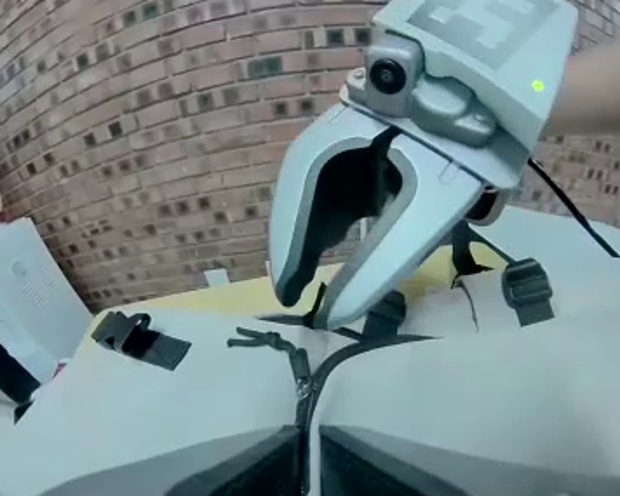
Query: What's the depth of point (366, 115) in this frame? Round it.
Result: 14 centimeters
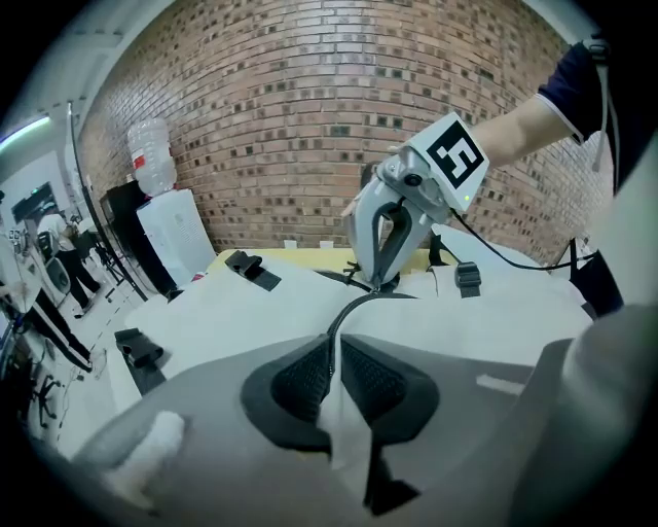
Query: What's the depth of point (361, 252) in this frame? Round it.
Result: 16 centimeters
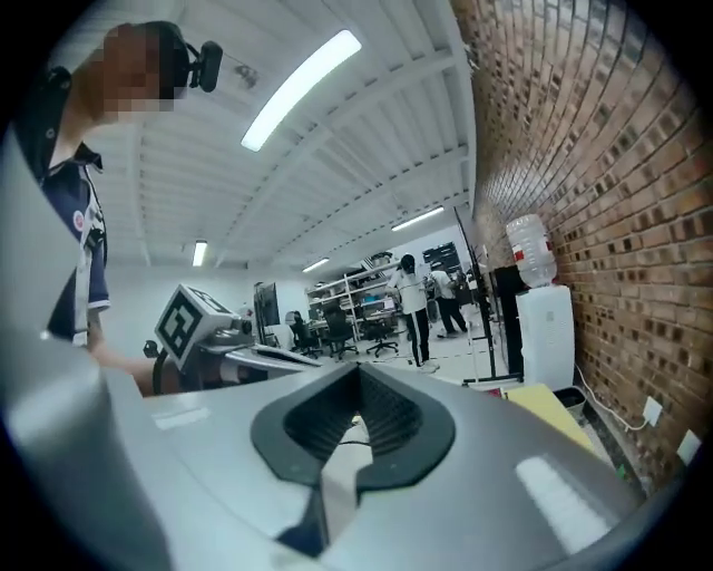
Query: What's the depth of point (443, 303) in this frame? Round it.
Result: 303 centimeters
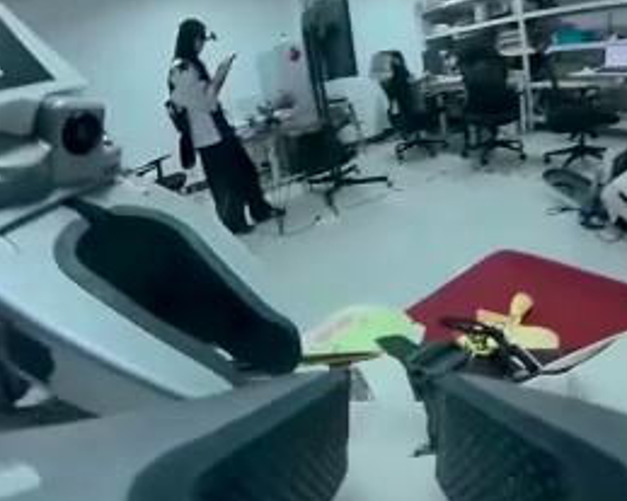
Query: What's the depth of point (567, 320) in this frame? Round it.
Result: 28 centimeters
